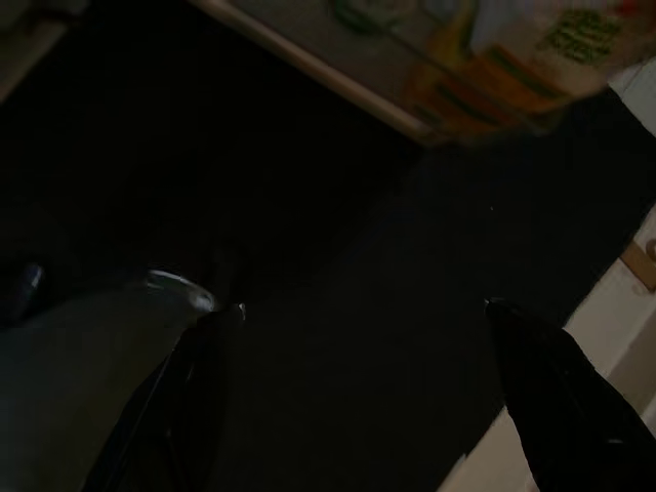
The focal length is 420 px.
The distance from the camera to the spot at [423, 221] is six hundred sixty-seven millimetres.
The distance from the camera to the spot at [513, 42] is two hundred seven millimetres.
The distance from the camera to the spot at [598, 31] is one hundred eighty-two millimetres.
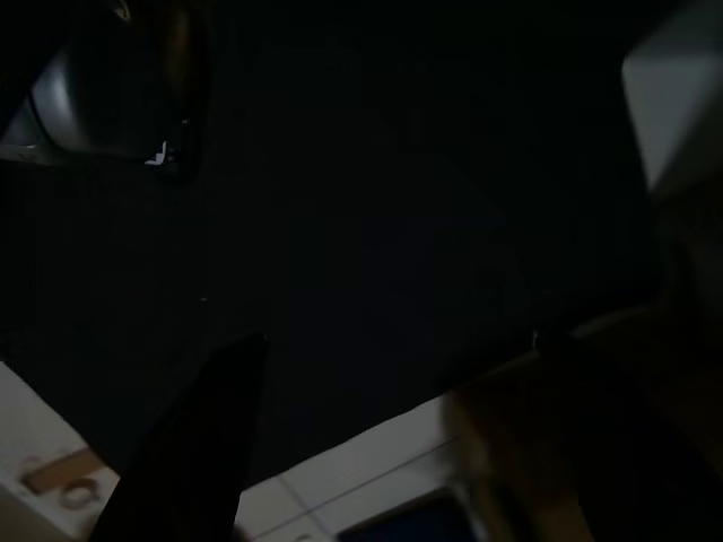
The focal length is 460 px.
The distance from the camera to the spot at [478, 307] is six hundred twenty-five millimetres.
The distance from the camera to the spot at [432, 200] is five hundred seventy-five millimetres.
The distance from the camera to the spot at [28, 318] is five hundred sixty-four millimetres.
